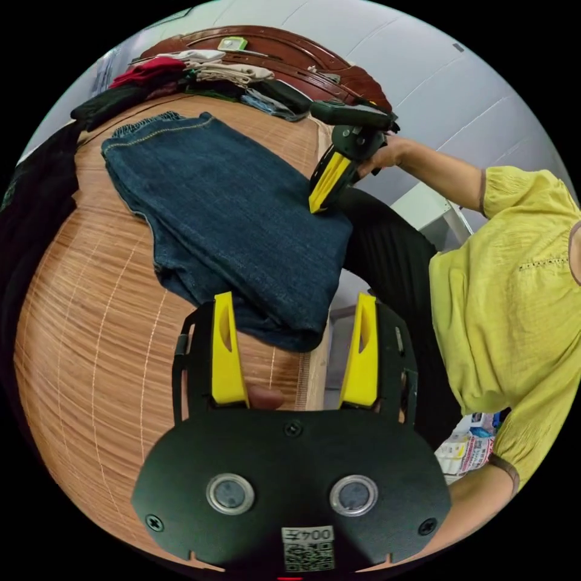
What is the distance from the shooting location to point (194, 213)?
0.214 meters

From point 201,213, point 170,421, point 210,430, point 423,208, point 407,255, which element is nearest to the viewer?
point 210,430

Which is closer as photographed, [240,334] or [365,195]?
[240,334]

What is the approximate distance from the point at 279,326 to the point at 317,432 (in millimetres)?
174

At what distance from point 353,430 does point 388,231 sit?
50.9 cm

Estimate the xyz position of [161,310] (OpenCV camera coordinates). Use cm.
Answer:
(-15.8, 1.8, 17.2)

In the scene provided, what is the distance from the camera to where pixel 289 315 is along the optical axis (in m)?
0.226

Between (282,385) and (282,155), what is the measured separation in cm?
59.2

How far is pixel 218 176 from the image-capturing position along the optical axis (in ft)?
0.852

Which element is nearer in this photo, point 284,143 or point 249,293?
point 249,293

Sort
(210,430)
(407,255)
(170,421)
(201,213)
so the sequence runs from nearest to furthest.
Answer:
(210,430) → (170,421) → (201,213) → (407,255)

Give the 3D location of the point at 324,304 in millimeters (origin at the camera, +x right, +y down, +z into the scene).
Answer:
(45, 12, 234)

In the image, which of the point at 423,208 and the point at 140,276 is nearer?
the point at 140,276

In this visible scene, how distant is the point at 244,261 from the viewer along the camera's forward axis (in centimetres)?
22.5

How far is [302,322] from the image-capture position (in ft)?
0.741

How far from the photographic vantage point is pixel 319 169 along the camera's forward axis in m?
0.307

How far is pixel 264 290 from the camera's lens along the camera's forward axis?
0.224 m

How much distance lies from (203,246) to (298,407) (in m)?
0.251

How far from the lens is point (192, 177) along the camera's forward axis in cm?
23.9

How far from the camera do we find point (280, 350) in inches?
8.58

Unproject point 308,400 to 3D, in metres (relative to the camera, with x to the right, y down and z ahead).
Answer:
(0.023, 0.148, 0.215)

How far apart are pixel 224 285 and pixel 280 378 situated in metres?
0.139

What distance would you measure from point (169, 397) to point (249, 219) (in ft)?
0.886
